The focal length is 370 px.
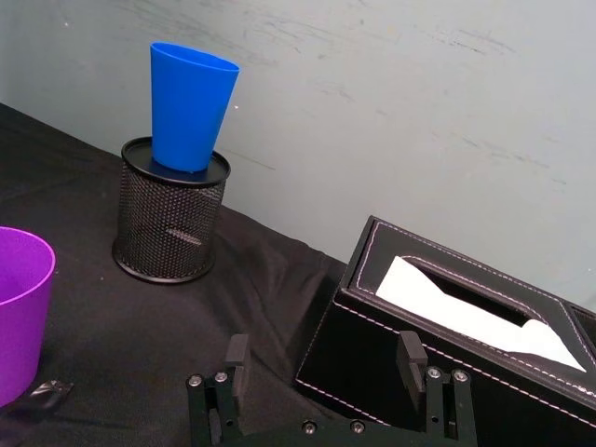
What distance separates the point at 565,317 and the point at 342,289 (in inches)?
7.43

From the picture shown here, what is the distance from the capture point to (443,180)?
0.65 m

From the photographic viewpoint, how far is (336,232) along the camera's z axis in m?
0.75

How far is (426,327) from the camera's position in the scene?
0.691ft

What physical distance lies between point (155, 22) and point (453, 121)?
578 mm

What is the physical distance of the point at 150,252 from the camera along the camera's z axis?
0.29 meters

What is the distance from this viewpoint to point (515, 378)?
7.99 inches

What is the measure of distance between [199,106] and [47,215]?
0.20m

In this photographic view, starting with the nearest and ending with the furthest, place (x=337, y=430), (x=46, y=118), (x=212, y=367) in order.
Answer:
1. (x=337, y=430)
2. (x=212, y=367)
3. (x=46, y=118)

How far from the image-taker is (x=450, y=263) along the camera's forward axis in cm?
29.8

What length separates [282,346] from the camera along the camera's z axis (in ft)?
0.95

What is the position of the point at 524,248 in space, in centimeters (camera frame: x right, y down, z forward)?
(40.4, 4.3, 64.6)

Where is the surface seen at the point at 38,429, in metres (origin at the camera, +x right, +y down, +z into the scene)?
(-0.135, 0.107, 0.190)

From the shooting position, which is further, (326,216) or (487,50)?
(326,216)

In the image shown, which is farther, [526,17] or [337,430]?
[526,17]

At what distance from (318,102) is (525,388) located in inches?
22.08

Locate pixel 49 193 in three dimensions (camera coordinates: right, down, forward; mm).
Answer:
(-248, -31, 365)

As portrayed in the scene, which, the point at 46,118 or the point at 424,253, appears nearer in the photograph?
the point at 424,253

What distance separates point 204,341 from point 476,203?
548 mm

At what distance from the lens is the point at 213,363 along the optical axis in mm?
258

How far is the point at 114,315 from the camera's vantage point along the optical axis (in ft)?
0.87

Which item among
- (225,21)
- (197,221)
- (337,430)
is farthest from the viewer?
(225,21)

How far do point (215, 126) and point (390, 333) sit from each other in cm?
19.0
